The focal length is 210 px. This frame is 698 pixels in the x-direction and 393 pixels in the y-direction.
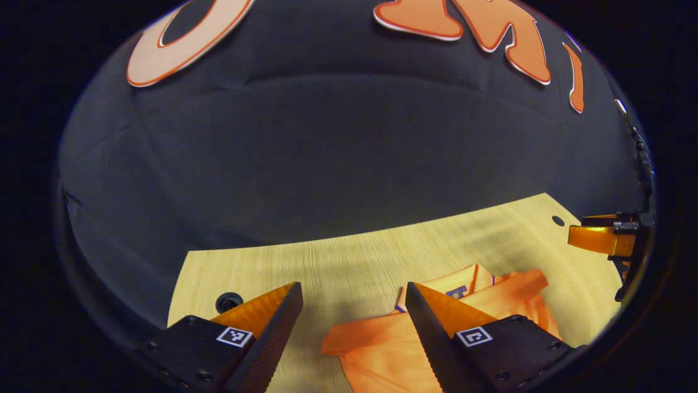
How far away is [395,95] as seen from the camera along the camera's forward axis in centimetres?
22.8

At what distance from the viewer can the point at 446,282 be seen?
28.3cm

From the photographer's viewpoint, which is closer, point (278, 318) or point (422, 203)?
point (278, 318)

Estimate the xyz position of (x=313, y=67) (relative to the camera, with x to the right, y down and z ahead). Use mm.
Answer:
(-42, -173, 191)

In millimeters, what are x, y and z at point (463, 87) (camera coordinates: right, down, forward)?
(167, -185, 221)

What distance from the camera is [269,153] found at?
260 mm

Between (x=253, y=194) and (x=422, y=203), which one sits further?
(x=422, y=203)

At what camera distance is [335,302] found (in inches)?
10.90

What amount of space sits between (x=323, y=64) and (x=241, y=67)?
102mm

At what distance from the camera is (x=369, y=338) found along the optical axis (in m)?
0.21

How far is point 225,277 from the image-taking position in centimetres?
30.8

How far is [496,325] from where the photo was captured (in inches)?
2.33

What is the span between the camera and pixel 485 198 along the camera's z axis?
1.357 feet

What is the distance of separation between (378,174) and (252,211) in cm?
22.5

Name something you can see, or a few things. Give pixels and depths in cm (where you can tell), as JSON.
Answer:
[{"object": "wooden table", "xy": [340, 263], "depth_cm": 35.0}, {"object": "orange polo shirt", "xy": [390, 358]}]

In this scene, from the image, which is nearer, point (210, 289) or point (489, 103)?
point (489, 103)

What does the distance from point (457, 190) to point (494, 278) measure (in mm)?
214

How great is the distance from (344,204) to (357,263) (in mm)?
125
